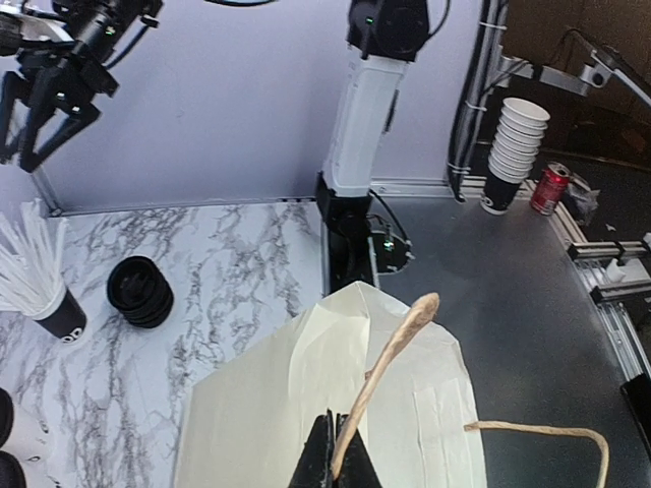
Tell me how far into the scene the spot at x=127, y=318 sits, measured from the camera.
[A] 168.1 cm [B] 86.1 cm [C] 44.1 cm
[C] 44.1 cm
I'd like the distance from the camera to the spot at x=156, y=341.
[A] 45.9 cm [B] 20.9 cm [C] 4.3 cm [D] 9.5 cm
[A] 45.9 cm
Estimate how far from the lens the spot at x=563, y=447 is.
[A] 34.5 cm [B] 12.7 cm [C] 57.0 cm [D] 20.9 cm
[A] 34.5 cm
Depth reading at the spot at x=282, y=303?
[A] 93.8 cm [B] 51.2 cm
[B] 51.2 cm
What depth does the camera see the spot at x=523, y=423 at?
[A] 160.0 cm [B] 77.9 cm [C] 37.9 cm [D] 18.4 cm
[C] 37.9 cm
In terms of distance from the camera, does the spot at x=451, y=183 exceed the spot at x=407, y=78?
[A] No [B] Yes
[B] Yes
